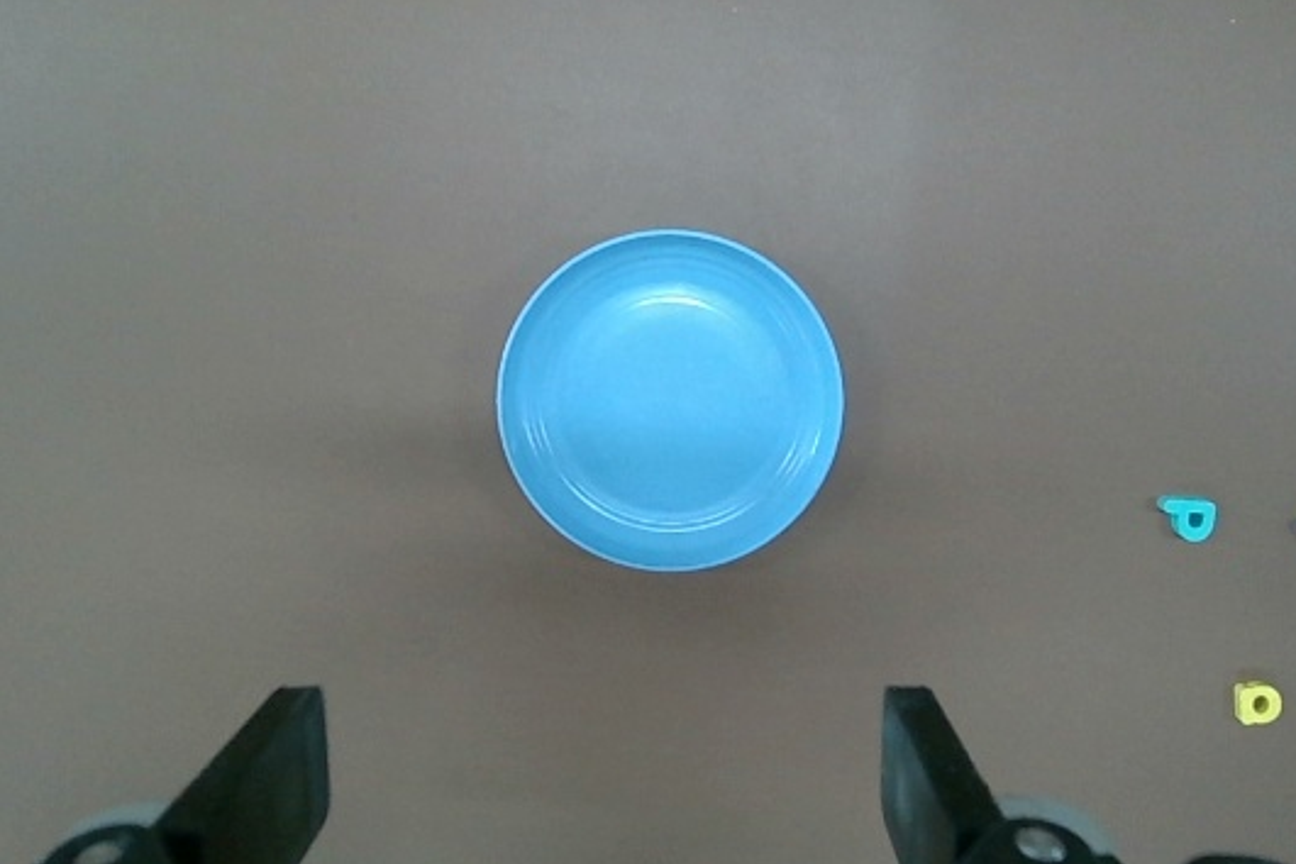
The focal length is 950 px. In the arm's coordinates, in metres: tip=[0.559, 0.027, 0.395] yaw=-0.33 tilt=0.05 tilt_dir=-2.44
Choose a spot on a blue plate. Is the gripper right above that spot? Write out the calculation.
Blue plate: pixel (672, 399)
Where the gripper would land: (667, 367)
Gap right in the image ≈ 0.002 m
Gap up in the image ≈ -0.018 m
Image right, in the arm's axes = (cos(yaw), sin(yaw)) = (cos(-0.33), sin(-0.33)) = (0.946, -0.324)
Image up, in the arm's axes = (-sin(yaw), cos(yaw)) = (0.324, 0.946)
Move = gap right × image right + gap up × image up = 0.002 × (0.946, -0.324) + (-0.018) × (0.324, 0.946) = (-0.004, -0.018) m
New position = tip + move = (0.559, 0.027) + (-0.004, -0.018) = (0.555, 0.009) m
Distance to move = √((-0.004)² + (-0.018)²) = 0.018 m
Lined up (within 0.02 m)? 0.018 < 0.02, so yes
